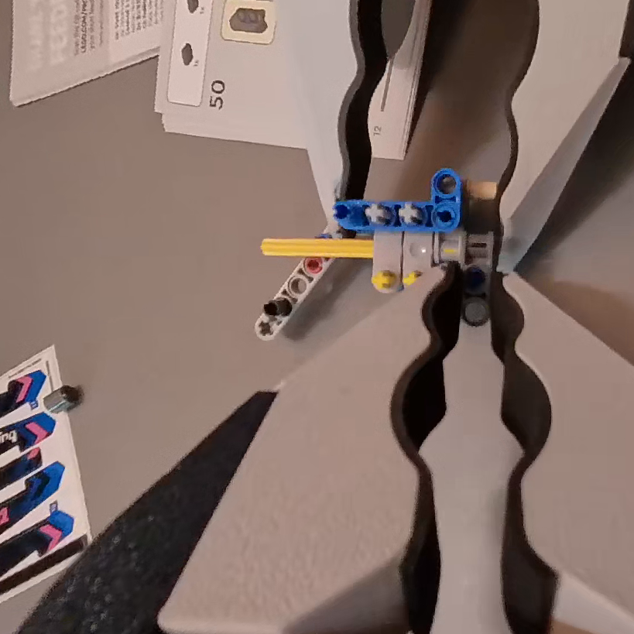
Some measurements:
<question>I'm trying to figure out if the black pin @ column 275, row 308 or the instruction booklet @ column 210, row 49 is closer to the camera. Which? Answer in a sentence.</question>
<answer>The black pin is nearer the lens.</answer>
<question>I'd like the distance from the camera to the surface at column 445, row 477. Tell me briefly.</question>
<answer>Roughly 16.6 cm from the viewpoint.</answer>
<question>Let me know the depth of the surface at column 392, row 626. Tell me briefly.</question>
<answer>Roughly 7.0 cm from the viewpoint.</answer>
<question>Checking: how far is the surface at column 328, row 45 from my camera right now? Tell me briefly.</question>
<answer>Roughly 14.9 cm from the viewpoint.</answer>
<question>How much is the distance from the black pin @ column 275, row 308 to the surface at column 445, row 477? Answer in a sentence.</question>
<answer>They're about 6.9 cm apart.</answer>
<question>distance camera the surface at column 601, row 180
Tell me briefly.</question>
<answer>Approximately 16.2 cm.</answer>
